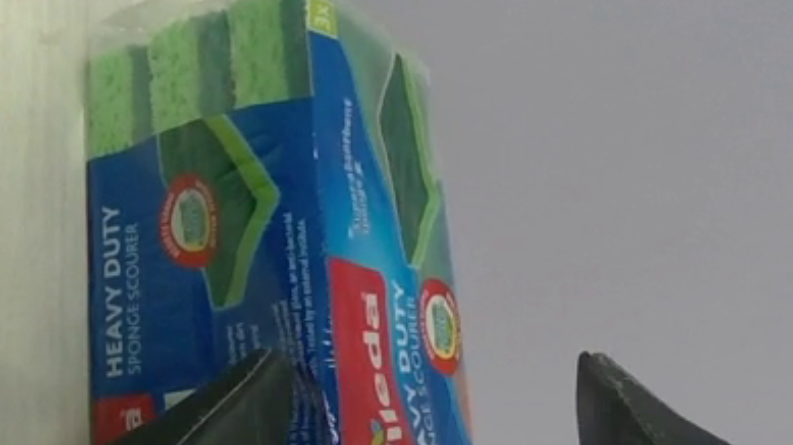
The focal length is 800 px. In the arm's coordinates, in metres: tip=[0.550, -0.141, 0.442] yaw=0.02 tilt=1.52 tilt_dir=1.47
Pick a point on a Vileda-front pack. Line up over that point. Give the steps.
Vileda-front pack: pixel (268, 209)
Spot straight below the gripper: (356, 383)
Gap right in the picture ≈ -0.019 m
Gap up in the picture ≈ 0.030 m
Picture right, in the arm's axes = (cos(yaw), sin(yaw)) = (cos(0.02), sin(0.02)) = (1.000, 0.020)
Picture up, in the arm's axes = (-sin(yaw), cos(yaw)) = (-0.020, 1.000)
Move = gap right * picture right + gap up * picture up = -0.019 * (1.000, 0.020) + 0.030 * (-0.020, 1.000) = (-0.020, 0.030) m
Goal = tip + move = (0.550, -0.141) + (-0.020, 0.030) = (0.530, -0.111) m
Distance to move = sqrt((-0.020)^2 + 0.030^2) = 0.036 m
Already lined up (within 0.02 m)? 0.036 >= 0.02, so no
